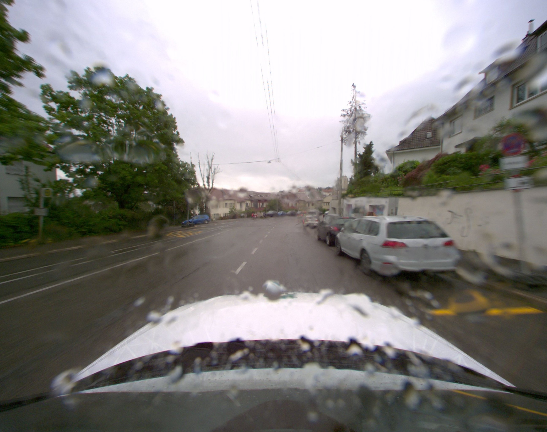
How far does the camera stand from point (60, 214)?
1041 cm

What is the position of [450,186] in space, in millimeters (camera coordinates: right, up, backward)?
(7503, 1223, -8858)

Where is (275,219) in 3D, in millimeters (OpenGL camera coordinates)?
(-388, -1008, -42661)

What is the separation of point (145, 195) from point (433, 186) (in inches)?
852

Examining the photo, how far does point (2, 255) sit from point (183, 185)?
12071mm

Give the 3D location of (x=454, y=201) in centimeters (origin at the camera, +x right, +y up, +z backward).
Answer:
(684, 50, -788)

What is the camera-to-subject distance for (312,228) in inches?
906

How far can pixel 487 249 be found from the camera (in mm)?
6422

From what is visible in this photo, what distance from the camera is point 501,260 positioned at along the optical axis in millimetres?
5441

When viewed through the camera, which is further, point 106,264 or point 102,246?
point 102,246

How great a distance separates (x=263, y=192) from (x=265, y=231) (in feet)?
183

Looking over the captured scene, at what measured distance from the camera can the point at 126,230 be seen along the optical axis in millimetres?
14646

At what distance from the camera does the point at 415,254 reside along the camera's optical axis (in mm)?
4199

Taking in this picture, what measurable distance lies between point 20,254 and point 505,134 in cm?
1393

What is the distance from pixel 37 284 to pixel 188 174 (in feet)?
51.3

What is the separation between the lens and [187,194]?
57.8 feet

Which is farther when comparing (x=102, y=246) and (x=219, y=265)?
(x=102, y=246)

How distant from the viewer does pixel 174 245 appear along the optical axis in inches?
394

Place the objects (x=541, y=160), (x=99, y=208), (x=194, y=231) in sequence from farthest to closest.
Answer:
(x=194, y=231) → (x=99, y=208) → (x=541, y=160)

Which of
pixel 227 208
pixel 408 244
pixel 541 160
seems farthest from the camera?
pixel 227 208

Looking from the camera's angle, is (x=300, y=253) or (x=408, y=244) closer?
(x=408, y=244)

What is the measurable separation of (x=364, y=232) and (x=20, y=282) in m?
8.26

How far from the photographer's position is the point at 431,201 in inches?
360
